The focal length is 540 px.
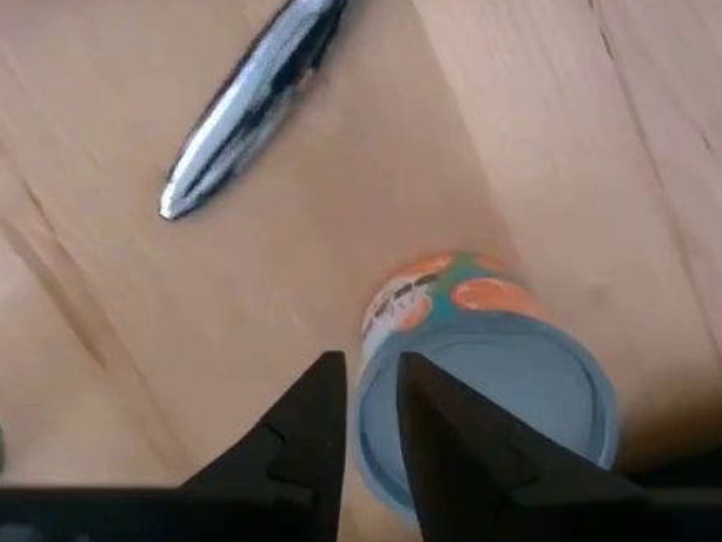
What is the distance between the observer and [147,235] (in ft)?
0.601

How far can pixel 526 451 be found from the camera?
0.209 feet

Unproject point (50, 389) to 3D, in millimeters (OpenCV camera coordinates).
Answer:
(-123, 47, 203)

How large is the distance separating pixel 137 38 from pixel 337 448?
15.3 cm

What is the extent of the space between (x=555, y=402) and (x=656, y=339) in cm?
8.1

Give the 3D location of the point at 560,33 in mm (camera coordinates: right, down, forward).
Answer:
(58, -69, 161)

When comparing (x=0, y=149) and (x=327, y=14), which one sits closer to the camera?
(x=327, y=14)

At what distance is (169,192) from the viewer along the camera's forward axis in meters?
0.172

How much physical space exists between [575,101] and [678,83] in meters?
0.029

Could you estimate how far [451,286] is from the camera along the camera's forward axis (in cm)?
14.1

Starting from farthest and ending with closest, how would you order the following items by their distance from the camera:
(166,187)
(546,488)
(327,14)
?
(166,187), (327,14), (546,488)

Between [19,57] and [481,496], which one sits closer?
[481,496]

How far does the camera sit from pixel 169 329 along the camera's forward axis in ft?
0.633

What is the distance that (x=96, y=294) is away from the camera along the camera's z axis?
191 mm

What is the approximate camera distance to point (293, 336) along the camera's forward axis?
191mm

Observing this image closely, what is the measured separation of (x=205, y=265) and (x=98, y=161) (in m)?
0.050

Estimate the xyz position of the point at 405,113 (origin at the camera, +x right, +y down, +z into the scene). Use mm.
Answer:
(14, -49, 169)

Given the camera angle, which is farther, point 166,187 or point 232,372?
point 232,372

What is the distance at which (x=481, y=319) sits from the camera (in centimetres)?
12.1

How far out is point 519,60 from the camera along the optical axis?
16.3cm

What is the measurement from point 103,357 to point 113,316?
18 mm

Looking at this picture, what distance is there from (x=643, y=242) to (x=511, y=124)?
5.7 cm

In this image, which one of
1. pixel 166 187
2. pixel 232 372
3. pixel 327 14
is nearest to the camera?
pixel 327 14
